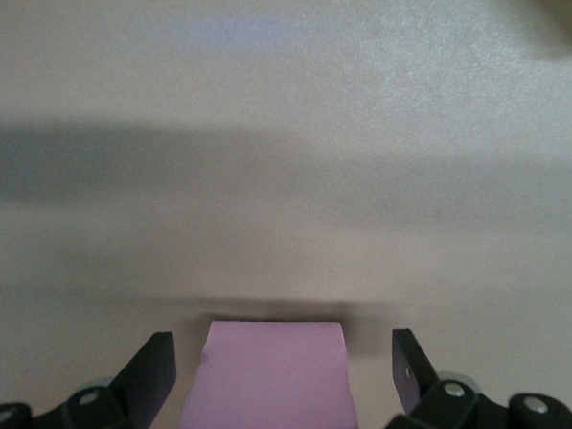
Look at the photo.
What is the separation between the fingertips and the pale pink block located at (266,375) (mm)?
29

